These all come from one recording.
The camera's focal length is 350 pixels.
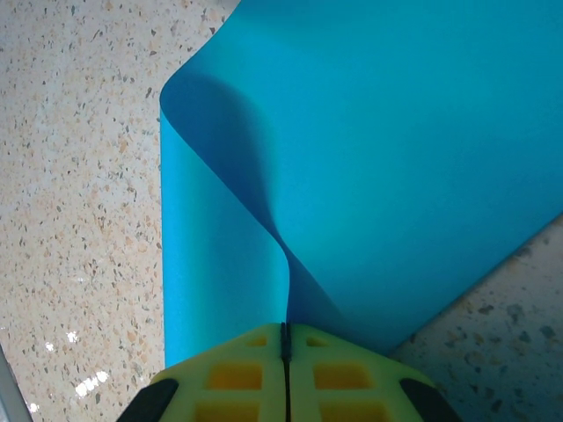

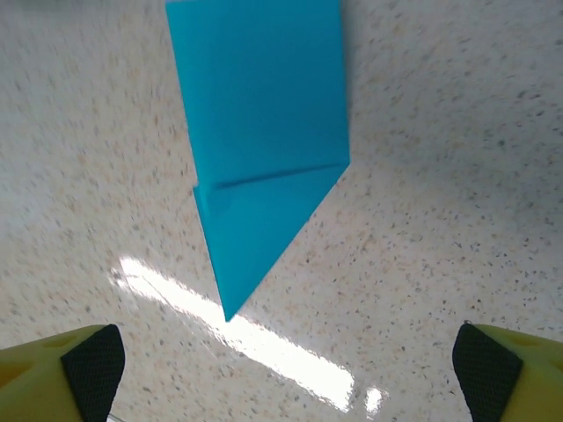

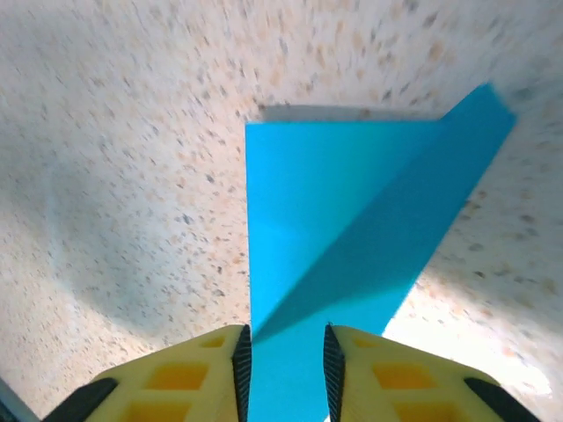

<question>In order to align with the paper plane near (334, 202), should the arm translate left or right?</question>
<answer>Right.</answer>
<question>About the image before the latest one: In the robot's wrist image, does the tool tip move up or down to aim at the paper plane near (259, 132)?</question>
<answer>Up.</answer>
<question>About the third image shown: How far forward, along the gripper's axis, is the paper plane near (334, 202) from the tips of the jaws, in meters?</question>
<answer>0.041 m.</answer>
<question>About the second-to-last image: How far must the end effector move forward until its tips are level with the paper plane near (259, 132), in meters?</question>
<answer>0.140 m.</answer>
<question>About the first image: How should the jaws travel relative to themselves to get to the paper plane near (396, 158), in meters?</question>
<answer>Right: 0.025 m / up: 0.048 m / forward: 0.010 m.</answer>
